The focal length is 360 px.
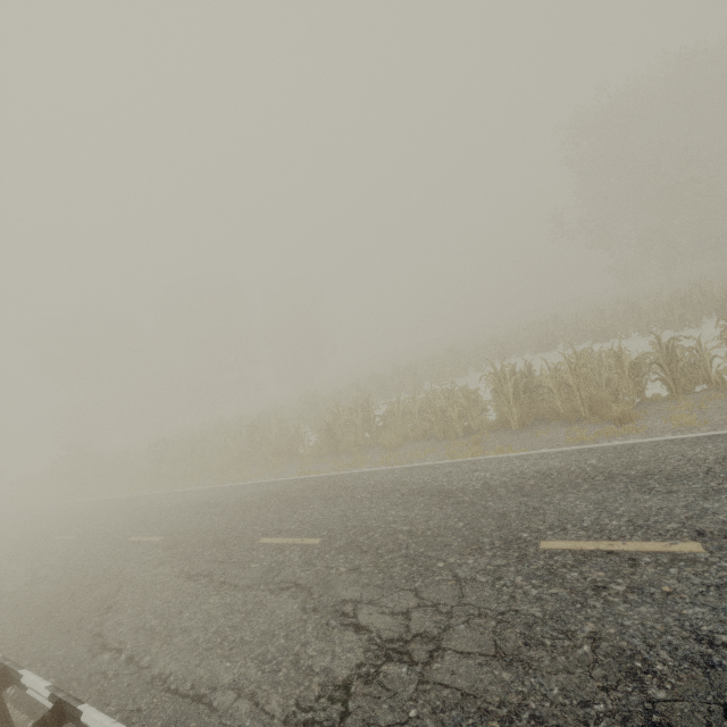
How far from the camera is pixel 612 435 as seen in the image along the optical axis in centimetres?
837

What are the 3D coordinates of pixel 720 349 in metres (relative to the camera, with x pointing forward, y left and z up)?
(14.21, -13.97, 0.56)

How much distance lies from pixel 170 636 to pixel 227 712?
2.30m

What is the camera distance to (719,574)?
3857 millimetres

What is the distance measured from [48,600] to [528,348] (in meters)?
26.2

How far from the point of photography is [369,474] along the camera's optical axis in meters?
10.3

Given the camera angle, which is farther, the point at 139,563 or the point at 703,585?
the point at 139,563

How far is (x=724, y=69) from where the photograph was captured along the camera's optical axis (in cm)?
2719

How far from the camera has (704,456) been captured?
6.09 m

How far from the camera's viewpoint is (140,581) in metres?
8.10

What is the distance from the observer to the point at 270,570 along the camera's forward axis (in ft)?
22.2

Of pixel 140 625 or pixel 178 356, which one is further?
pixel 178 356

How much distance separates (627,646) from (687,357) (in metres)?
9.66

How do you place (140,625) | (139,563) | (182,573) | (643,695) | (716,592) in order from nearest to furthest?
(643,695) → (716,592) → (140,625) → (182,573) → (139,563)

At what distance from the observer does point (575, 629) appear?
377cm

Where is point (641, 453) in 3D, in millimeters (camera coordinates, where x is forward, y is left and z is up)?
(6820, -5211, -1694)

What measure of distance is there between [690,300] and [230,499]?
2215 centimetres

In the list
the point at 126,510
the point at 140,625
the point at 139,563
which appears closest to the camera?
the point at 140,625

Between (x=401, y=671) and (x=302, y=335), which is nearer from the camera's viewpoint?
(x=401, y=671)

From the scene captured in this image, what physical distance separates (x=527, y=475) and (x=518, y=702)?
4.52m

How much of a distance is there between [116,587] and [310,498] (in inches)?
183
